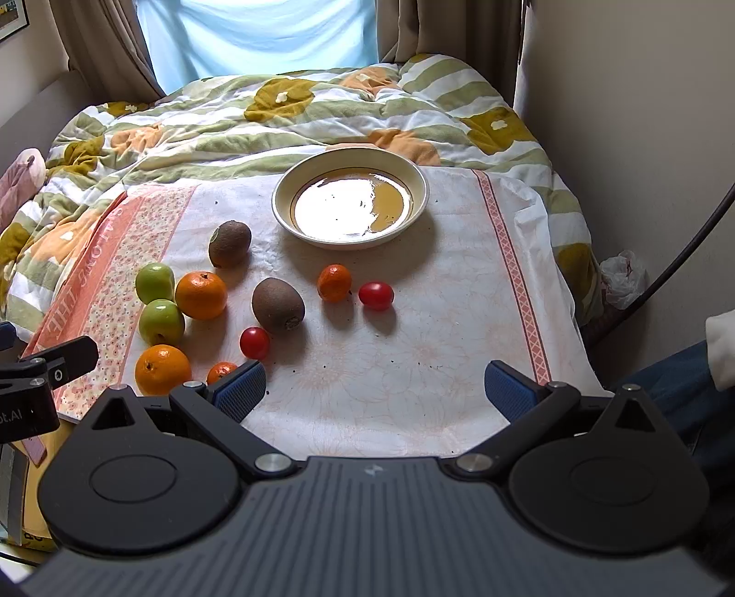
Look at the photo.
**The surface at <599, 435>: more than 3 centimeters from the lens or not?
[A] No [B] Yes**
B

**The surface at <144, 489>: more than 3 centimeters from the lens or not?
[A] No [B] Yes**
B

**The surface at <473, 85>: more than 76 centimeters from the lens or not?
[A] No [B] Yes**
B

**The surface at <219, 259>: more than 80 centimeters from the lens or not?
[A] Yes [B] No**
B

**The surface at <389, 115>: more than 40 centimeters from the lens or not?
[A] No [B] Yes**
B

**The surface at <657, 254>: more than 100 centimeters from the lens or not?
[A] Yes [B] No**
B

